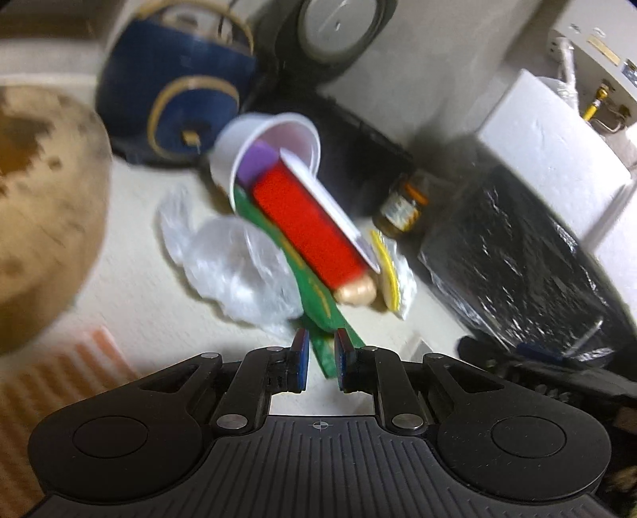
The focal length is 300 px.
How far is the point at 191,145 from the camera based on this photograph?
32.3cm

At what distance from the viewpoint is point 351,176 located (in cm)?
41.4

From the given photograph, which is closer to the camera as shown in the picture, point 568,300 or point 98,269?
point 98,269

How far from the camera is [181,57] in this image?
23.6 centimetres

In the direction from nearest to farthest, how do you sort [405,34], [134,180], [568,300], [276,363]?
[276,363]
[134,180]
[568,300]
[405,34]

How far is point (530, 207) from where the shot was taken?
38.7 centimetres

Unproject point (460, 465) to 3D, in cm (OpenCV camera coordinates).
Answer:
(2.7, 4.0, 4.1)

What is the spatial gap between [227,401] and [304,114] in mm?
415

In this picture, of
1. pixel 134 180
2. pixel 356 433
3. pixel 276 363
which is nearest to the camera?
pixel 356 433

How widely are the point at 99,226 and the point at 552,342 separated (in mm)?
650

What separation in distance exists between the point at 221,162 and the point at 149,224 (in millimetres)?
101

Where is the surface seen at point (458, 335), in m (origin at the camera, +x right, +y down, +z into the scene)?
(0.243, 0.137, 0.466)

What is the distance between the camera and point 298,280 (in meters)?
0.24

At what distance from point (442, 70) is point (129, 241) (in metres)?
0.69

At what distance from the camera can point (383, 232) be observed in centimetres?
60.9

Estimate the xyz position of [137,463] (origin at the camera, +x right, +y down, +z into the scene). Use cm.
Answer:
(-3.6, 4.0, 3.8)

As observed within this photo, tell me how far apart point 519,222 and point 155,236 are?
0.52 metres

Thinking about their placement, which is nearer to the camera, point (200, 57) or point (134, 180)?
point (200, 57)

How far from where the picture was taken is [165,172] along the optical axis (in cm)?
34.2

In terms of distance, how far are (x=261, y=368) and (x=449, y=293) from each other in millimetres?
487

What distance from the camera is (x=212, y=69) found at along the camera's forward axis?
26.9cm

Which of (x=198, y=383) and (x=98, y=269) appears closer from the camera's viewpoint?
(x=198, y=383)

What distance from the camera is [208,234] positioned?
20.8cm
